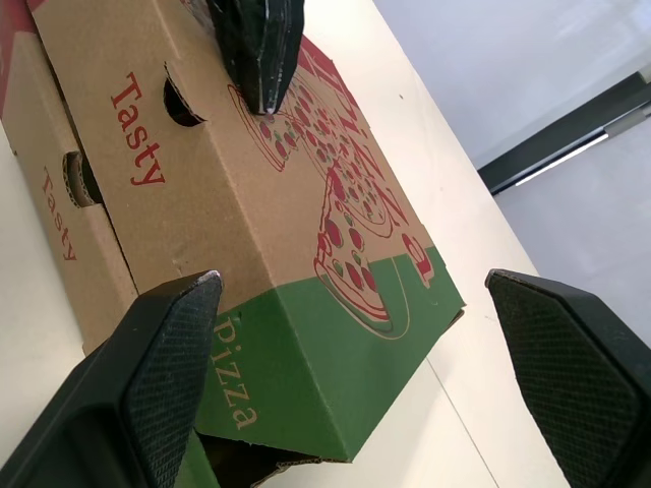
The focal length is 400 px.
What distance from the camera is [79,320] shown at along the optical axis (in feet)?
0.481

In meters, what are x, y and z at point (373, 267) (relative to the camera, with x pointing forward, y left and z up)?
(0.165, -0.020, -0.008)

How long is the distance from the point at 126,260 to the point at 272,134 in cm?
6.5

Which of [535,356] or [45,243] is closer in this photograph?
[535,356]

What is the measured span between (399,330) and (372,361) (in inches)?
1.33

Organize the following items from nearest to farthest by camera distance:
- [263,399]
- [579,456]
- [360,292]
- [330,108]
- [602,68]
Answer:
[579,456]
[263,399]
[360,292]
[330,108]
[602,68]

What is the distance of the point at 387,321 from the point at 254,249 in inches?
2.70

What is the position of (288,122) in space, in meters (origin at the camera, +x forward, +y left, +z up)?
(0.162, 0.015, 0.052)

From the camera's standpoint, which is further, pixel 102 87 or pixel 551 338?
pixel 102 87

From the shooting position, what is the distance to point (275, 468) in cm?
12.6

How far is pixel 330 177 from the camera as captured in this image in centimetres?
17.2

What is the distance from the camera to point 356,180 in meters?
0.205

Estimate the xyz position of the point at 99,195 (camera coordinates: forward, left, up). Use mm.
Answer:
(130, 75, 18)

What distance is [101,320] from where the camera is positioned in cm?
13.6

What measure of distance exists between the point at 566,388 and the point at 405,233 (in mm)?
166

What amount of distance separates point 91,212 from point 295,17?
9.5 cm

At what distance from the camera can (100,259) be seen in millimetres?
128

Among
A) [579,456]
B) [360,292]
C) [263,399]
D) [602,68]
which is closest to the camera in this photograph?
[579,456]

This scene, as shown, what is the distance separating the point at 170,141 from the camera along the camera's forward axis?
4.39 inches

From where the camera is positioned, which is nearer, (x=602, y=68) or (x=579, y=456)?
(x=579, y=456)

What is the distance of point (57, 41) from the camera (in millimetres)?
130

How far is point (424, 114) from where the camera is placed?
21.17 inches

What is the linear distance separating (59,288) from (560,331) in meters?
0.172
